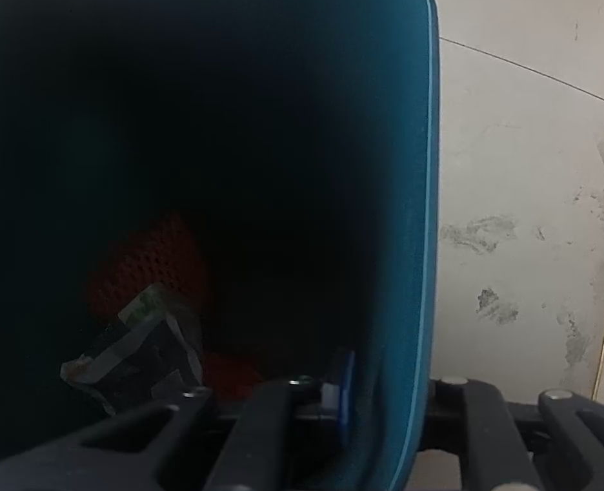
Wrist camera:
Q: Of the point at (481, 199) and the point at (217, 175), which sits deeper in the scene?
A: Probably the point at (481, 199).
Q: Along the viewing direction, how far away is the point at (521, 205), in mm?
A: 445 millimetres from the camera.
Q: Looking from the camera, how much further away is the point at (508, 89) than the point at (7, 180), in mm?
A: by 277 millimetres
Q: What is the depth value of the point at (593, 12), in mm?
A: Somewhere near 574 millimetres.
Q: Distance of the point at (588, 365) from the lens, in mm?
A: Estimated at 379 millimetres.
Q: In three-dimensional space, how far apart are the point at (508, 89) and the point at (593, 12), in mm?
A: Around 271 millimetres.
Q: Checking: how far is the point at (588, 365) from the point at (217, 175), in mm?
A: It comes to 360 millimetres.
